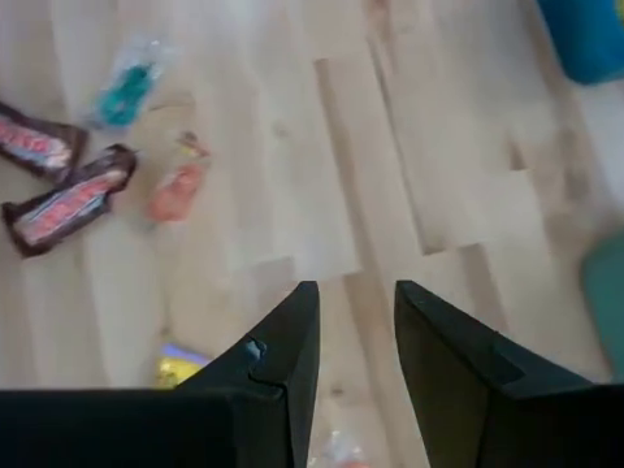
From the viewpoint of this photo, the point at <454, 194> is 11.5 inches away.
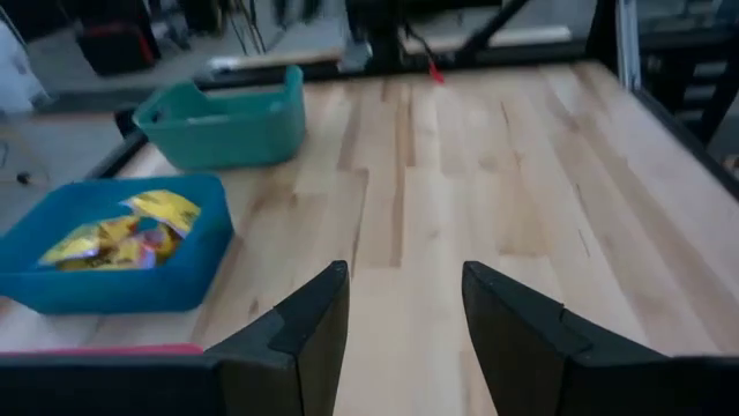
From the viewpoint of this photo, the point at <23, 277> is 11.5 inches away.
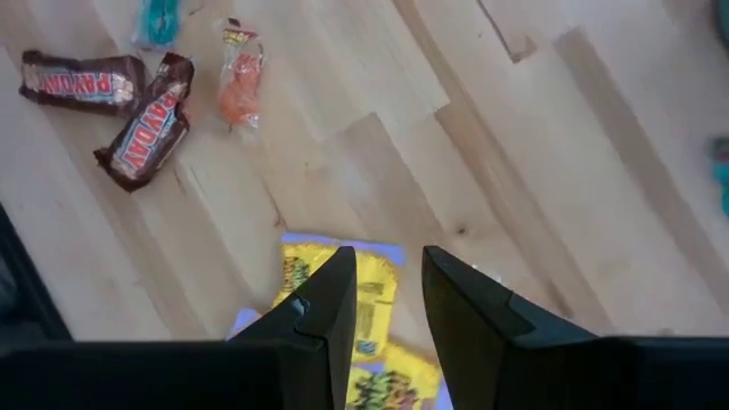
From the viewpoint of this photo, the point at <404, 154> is 9.3 inches away.
